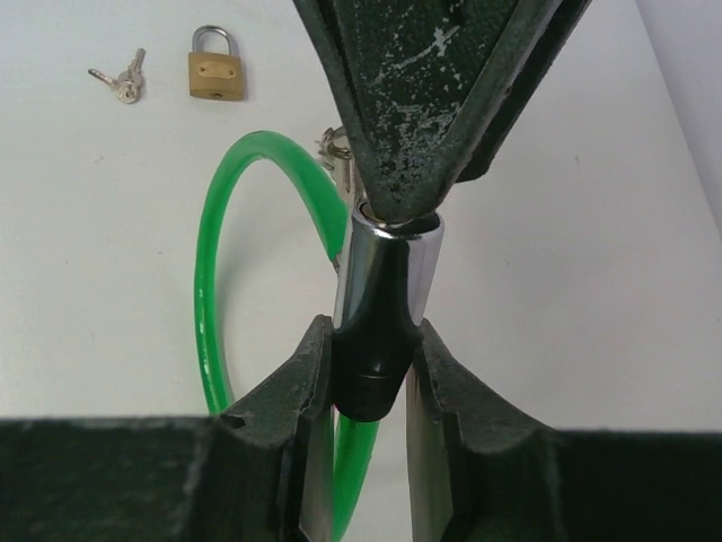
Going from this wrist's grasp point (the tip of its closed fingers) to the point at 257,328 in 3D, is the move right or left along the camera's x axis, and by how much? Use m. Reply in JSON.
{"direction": "left", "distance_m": 0.074}

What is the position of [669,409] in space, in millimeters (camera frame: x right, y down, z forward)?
(286, 128, 435)

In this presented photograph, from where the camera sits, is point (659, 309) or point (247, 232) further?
point (659, 309)

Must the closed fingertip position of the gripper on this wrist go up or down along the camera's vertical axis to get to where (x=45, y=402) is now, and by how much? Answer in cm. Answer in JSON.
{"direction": "down", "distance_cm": 5.8}

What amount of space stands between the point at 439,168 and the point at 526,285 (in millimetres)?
355

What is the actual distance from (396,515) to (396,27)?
1.083 feet

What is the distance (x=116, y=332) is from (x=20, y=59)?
7.48 inches

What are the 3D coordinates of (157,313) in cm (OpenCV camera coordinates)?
(-12.9, 2.7, 31.3)

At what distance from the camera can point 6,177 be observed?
303mm

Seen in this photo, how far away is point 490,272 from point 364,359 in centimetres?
31.0

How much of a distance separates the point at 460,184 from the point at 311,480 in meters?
0.364

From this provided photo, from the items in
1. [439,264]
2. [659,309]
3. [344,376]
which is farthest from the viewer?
[659,309]

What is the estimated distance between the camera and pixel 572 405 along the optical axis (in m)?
0.400

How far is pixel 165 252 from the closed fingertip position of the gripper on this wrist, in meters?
0.220

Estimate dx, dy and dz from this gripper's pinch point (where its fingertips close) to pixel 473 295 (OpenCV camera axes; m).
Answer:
(0.087, 0.003, 0.245)

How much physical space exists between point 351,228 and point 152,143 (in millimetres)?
284

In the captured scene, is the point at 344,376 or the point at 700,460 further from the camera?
the point at 344,376

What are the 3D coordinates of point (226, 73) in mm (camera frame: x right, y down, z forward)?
(-97, -142, 355)

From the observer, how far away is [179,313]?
318 mm

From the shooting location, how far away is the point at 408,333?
0.113 m

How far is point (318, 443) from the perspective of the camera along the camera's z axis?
0.091 meters

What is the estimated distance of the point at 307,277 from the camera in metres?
0.351

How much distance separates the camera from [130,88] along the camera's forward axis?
13.33 inches

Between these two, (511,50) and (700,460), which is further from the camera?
(511,50)

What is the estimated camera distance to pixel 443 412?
7.8cm

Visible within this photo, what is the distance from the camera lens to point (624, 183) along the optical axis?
0.485 metres

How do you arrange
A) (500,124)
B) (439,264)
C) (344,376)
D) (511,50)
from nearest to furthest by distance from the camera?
1. (511,50)
2. (500,124)
3. (344,376)
4. (439,264)
